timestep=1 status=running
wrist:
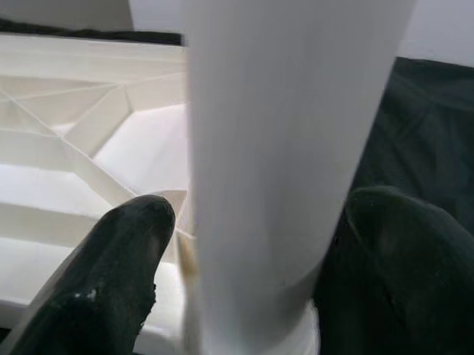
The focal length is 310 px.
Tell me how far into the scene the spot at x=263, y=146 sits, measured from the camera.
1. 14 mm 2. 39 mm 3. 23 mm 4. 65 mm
4. 65 mm
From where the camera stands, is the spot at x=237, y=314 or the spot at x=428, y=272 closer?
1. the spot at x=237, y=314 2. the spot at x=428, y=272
2. the spot at x=428, y=272
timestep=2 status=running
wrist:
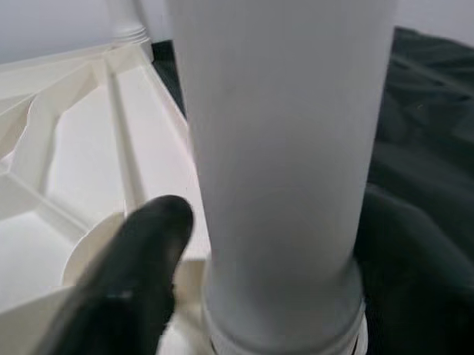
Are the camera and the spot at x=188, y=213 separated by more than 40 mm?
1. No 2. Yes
2. Yes
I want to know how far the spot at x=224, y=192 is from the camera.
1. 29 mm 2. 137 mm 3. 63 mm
3. 63 mm
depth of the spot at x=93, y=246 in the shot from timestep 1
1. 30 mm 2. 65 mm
2. 65 mm
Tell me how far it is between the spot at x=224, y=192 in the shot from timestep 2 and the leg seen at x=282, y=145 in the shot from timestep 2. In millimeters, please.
16 mm
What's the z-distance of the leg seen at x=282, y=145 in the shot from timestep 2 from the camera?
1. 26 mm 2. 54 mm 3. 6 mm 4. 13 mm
2. 54 mm
